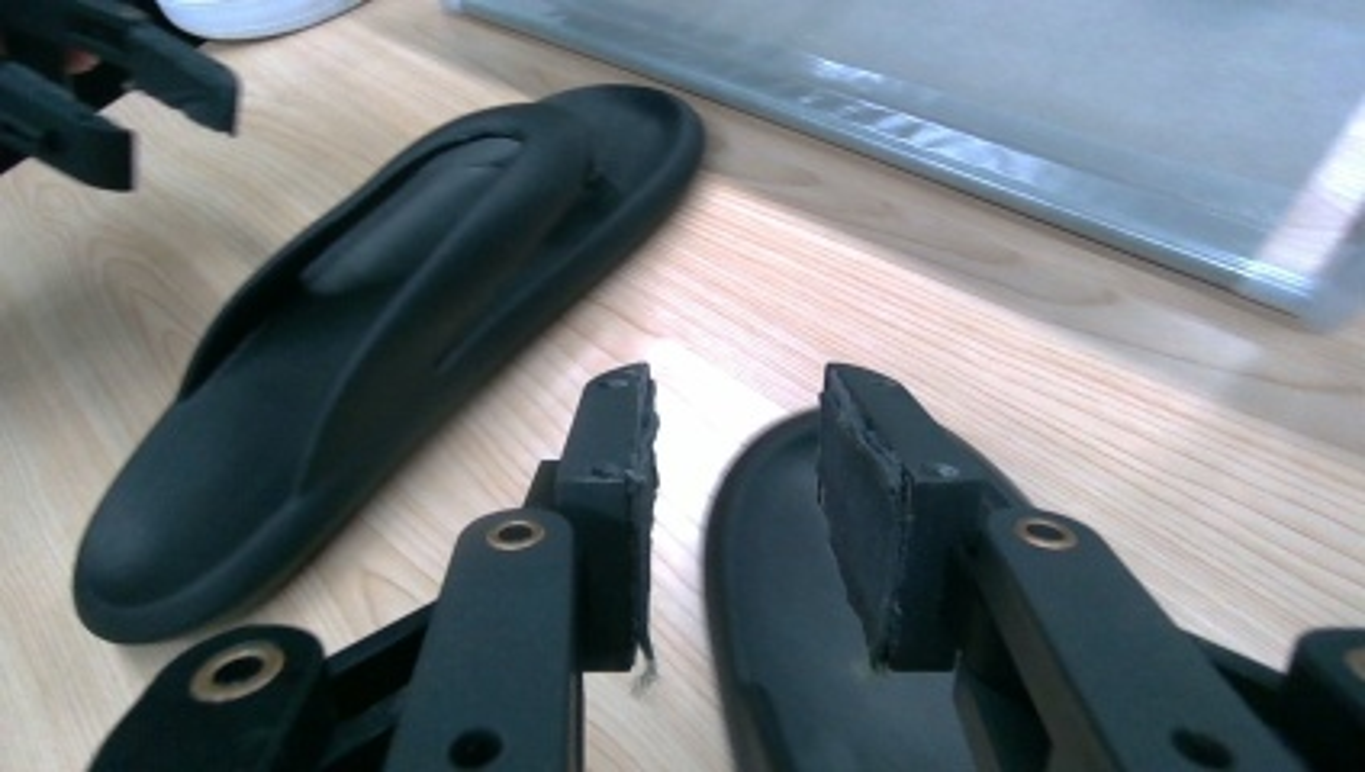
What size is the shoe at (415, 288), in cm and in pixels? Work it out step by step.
Real size ~ 28.1 cm
Endpoints: (77, 609), (629, 87)
Size in the image = sqrt((629 - 77)**2 + (609 - 87)**2) = 760 px
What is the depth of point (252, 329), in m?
0.267
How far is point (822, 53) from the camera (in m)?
0.327
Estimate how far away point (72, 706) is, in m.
0.228
